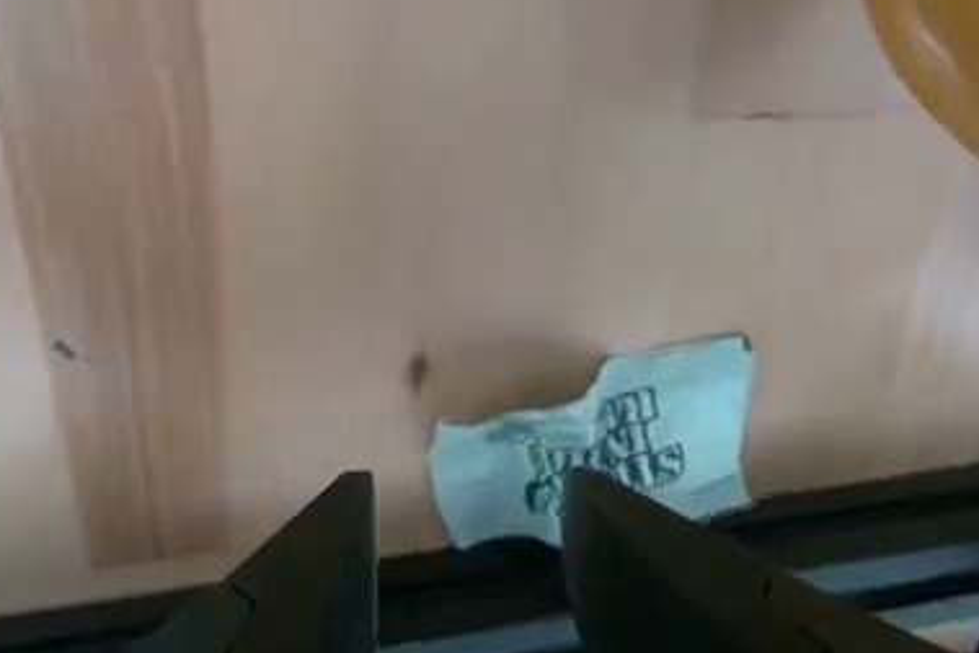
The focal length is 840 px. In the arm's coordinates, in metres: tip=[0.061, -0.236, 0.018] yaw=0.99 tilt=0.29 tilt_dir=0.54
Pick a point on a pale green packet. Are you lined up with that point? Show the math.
Pale green packet: pixel (652, 429)
Spot straight below the gripper: (397, 379)
Error right in the picture ≈ 0.047 m
Error up in the picture ≈ -0.016 m
Picture right, in the arm's axes = (cos(yaw), sin(yaw)) = (cos(0.99), sin(0.99)) = (0.549, 0.836)
Picture up, in the arm's axes = (-sin(yaw), cos(yaw)) = (-0.836, 0.549)
Move = error right × picture right + error up × picture up = 0.047 × (0.549, 0.836) + (-0.016) × (-0.836, 0.549) = (0.039, 0.031) m
Goal = tip + move = (0.061, -0.236) + (0.039, 0.031) = (0.100, -0.205) m
Length of the move = √(0.039² + 0.031²) = 0.050 m
Lined up (within 0.02 m)? 0.050 ≥ 0.02, so no
